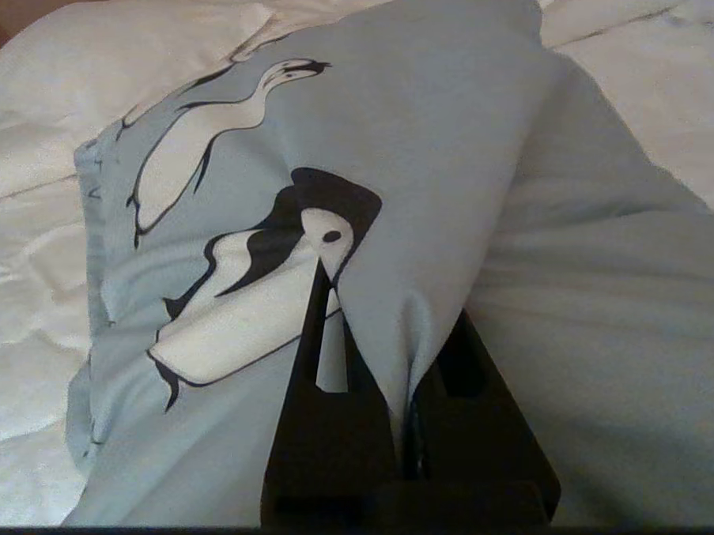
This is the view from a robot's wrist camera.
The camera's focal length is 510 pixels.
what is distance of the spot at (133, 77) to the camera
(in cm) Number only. 100.2
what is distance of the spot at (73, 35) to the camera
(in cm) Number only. 101.0
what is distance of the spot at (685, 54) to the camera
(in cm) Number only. 79.8
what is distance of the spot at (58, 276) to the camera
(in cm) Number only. 91.8
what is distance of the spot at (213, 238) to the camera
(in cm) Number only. 17.2
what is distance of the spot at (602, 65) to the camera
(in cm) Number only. 83.3
